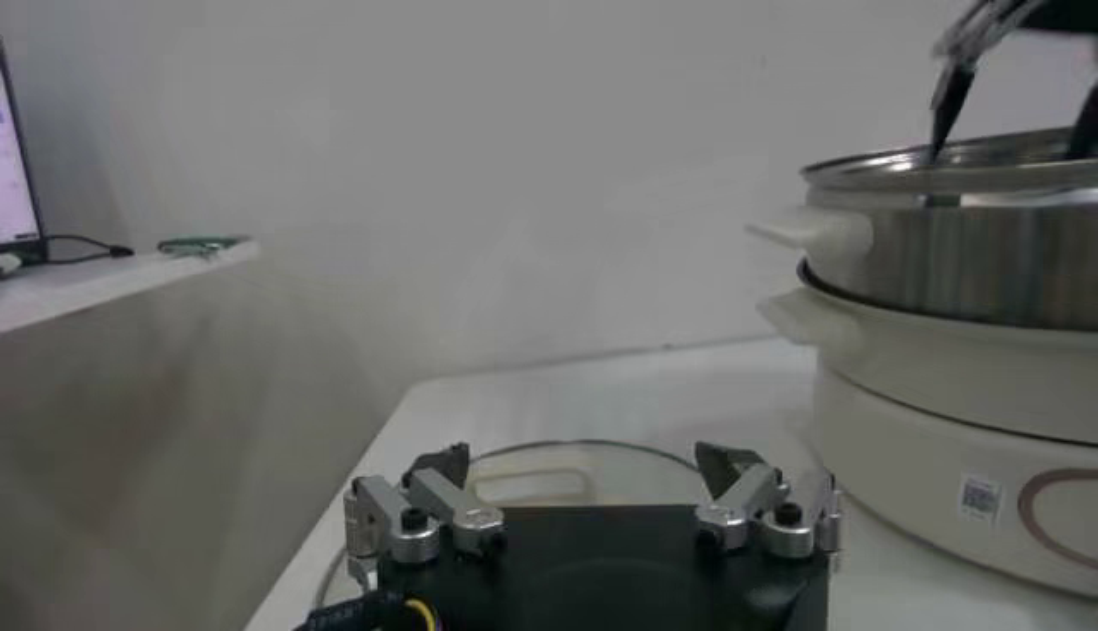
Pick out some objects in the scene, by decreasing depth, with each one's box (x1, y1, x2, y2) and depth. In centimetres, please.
- computer monitor: [0, 43, 46, 262], 61.1 cm
- white shelf: [0, 242, 259, 334], 37.3 cm
- white electric cooker: [751, 130, 1098, 597], 27.3 cm
- stainless steel steamer pot: [750, 129, 1098, 331], 24.9 cm

